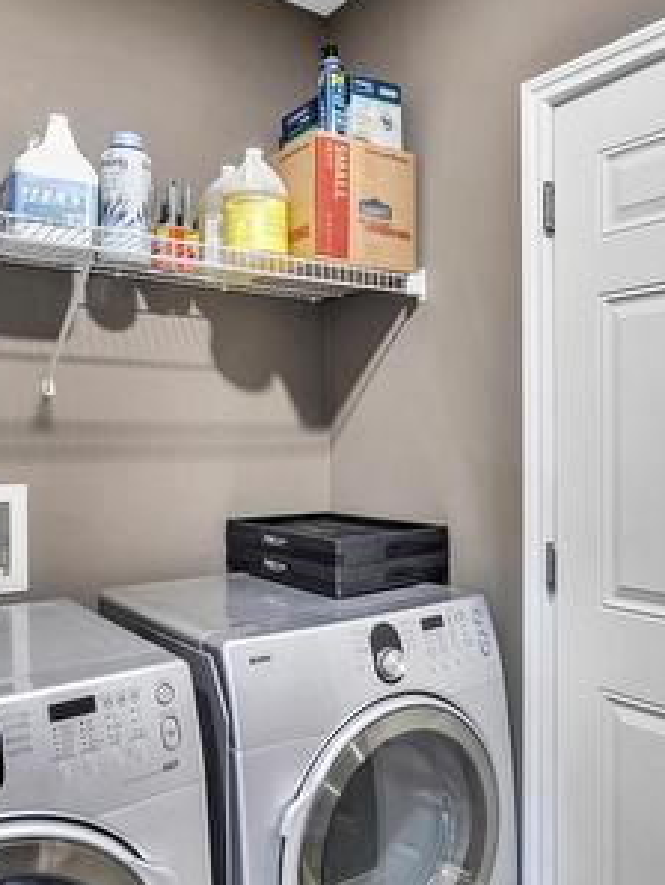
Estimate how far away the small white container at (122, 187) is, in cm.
172.8
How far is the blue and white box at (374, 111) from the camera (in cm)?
203.9
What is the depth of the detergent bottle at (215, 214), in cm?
197.0
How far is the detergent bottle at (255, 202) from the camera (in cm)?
192.1
